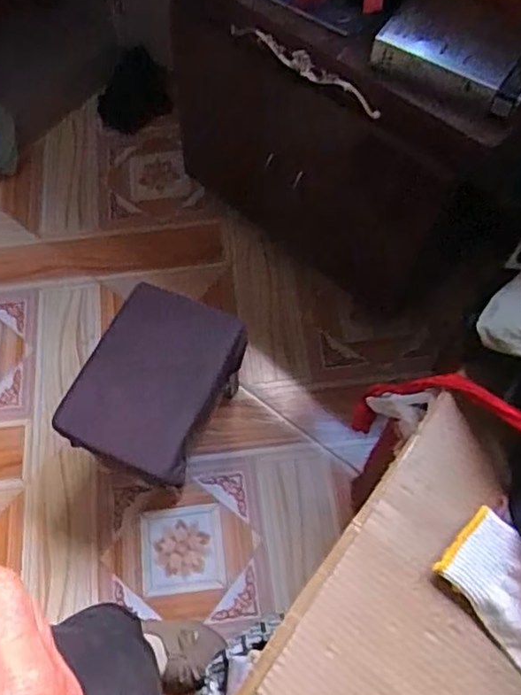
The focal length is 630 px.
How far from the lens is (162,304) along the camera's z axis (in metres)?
1.010

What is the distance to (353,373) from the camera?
4.194 ft

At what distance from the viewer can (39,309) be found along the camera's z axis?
1.347m

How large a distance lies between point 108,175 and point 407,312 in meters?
0.754

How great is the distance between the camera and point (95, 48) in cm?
162.8

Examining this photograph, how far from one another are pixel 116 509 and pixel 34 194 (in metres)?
0.764

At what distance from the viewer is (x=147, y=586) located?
111.4cm

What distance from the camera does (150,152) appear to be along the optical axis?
1.486 meters

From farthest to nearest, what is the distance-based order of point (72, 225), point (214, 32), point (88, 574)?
point (72, 225) → point (88, 574) → point (214, 32)

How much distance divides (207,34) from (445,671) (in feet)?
3.164

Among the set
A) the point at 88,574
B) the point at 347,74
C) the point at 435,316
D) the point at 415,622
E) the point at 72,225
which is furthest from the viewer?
the point at 72,225

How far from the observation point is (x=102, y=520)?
1164 millimetres

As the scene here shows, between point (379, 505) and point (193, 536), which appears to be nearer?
point (379, 505)

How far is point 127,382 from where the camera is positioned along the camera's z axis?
951 mm

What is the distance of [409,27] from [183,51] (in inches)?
18.80

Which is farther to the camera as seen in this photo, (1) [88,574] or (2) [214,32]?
(1) [88,574]

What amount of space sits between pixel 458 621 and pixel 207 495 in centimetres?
61.9

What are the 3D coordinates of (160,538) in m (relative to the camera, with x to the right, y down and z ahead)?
(-0.178, 0.338, 1.145)

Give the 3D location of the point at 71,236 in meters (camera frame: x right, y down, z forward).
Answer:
(-0.442, -0.258, 1.447)

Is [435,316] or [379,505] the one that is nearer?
[379,505]

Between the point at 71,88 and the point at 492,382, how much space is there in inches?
59.76

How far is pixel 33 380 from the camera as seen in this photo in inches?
50.23

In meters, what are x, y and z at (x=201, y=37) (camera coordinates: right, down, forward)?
(-0.102, -0.535, 1.059)
